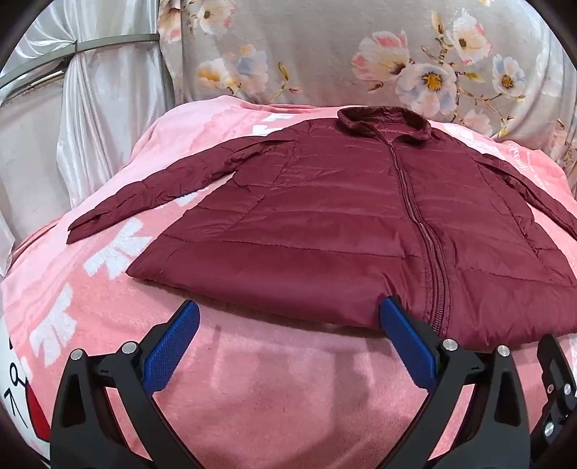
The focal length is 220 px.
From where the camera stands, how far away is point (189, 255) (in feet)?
0.510

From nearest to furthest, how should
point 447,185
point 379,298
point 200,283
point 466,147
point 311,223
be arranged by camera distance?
point 379,298, point 200,283, point 311,223, point 447,185, point 466,147

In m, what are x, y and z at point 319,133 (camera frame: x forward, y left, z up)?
(0.462, -0.071, 0.229)

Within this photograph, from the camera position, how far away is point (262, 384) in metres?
0.113

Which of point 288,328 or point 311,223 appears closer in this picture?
point 288,328

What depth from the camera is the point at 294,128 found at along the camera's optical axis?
1.652 ft

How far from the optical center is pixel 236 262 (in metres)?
0.147

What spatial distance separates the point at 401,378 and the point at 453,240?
11.4 centimetres

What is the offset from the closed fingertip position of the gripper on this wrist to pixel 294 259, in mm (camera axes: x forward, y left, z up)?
(14, -4, 19)

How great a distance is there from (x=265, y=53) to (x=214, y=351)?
2.534 feet

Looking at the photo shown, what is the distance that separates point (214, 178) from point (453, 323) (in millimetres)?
362

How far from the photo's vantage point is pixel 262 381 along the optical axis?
115 millimetres

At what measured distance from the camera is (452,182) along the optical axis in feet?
0.862

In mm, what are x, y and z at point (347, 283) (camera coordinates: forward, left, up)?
(121, -34, -27)

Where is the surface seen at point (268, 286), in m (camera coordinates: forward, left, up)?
(0.130, 0.012, -0.031)

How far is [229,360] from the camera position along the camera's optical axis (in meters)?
0.127

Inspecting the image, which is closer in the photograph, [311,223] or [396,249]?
[396,249]

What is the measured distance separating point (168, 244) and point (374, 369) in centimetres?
20.4

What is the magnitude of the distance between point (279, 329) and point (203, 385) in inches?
2.63

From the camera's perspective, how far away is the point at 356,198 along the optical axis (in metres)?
0.233

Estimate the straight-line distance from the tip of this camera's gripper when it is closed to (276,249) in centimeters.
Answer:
4.0

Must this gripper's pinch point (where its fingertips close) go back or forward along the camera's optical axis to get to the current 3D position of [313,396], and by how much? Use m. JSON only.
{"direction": "back", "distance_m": 0.025}

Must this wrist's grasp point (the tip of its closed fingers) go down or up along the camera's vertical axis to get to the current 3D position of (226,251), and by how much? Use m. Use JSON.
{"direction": "up", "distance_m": 0.023}

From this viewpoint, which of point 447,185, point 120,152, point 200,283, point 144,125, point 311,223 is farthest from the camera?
point 144,125

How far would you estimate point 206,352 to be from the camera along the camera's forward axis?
131 mm

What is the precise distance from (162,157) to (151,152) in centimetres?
8.5
